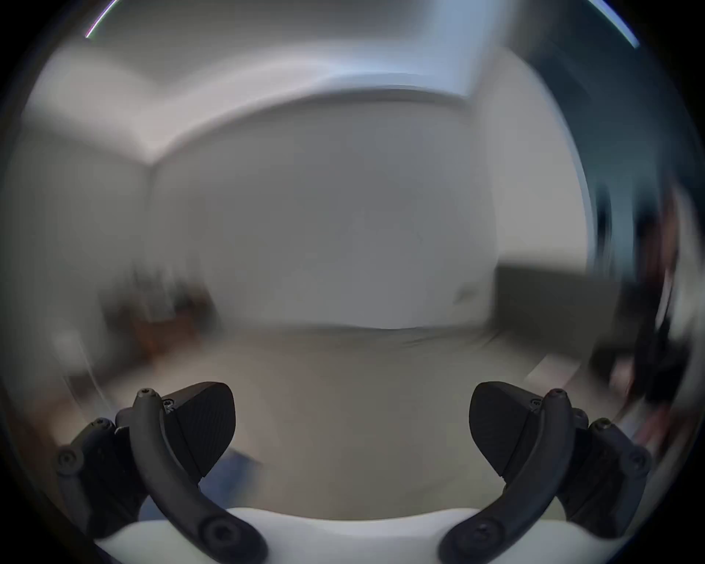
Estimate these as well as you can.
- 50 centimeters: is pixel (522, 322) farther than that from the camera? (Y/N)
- Y
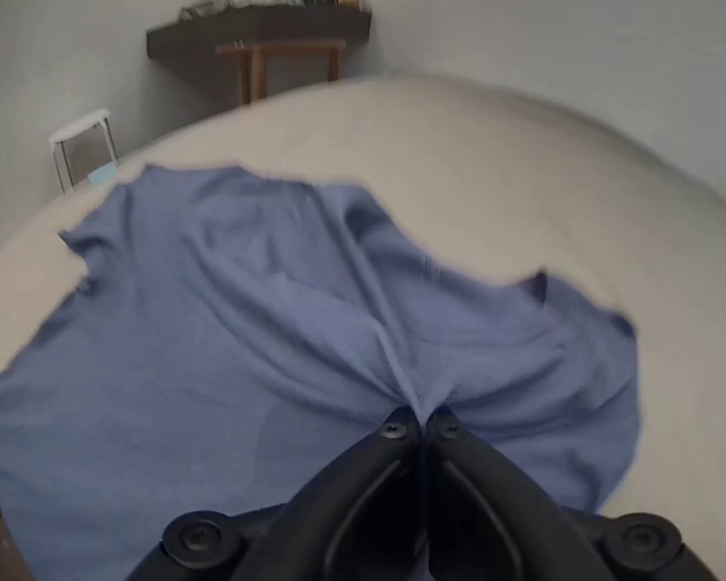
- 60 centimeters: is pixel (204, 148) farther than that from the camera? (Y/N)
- N
